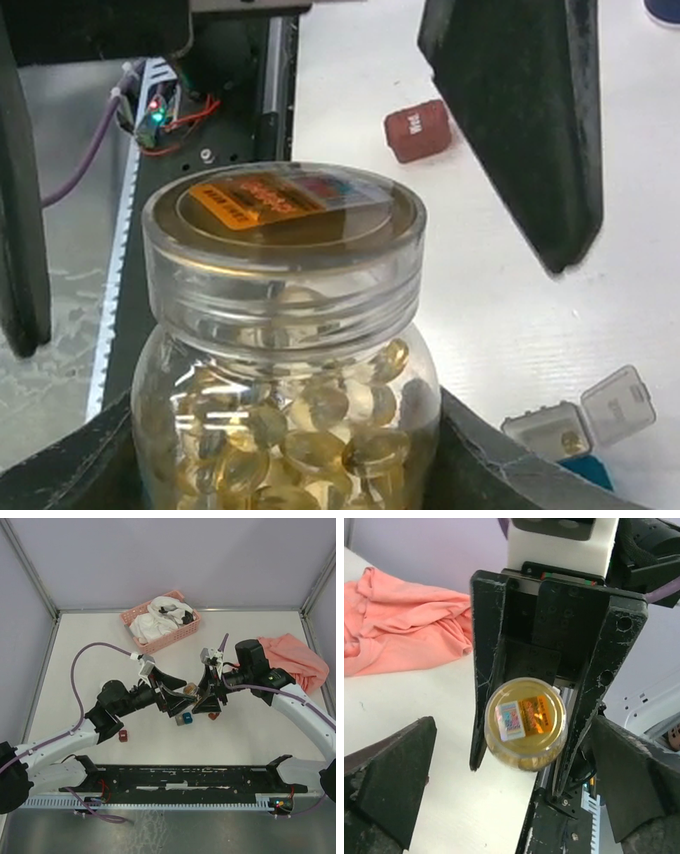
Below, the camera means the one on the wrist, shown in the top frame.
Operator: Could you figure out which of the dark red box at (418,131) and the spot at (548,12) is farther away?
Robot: the dark red box at (418,131)
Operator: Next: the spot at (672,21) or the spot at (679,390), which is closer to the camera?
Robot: the spot at (679,390)
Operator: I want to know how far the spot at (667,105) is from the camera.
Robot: about 41cm
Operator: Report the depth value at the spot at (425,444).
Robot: about 10cm
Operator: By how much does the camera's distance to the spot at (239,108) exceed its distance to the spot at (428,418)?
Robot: about 41cm
